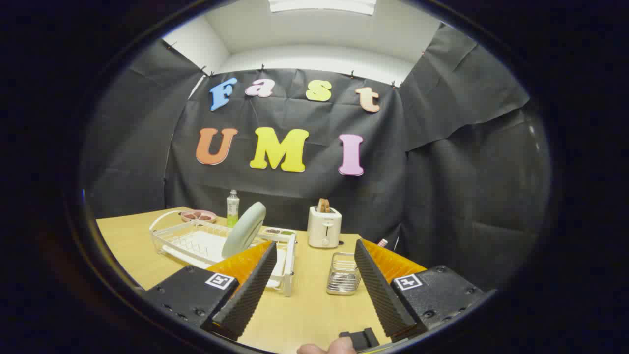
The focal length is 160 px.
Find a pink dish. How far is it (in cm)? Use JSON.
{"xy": [198, 216], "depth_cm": 64.6}
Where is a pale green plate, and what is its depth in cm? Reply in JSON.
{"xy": [244, 229], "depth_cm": 30.0}
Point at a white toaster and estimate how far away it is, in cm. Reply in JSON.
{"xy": [324, 226], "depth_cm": 58.9}
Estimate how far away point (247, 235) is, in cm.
31.5
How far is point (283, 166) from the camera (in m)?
0.978
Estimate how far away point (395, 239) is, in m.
0.991
